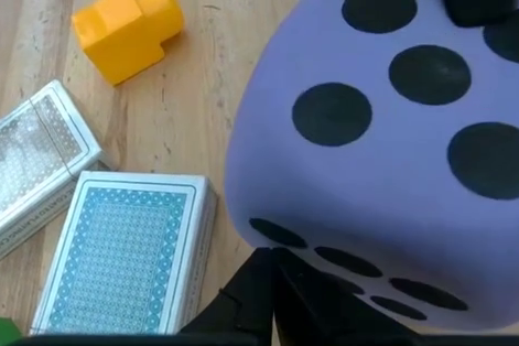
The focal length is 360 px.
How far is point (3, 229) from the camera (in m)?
0.174
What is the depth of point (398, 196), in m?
0.071
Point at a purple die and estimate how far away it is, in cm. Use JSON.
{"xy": [406, 159], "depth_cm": 7.2}
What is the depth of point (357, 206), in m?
0.073
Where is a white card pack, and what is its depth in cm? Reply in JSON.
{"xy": [121, 290], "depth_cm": 14.4}
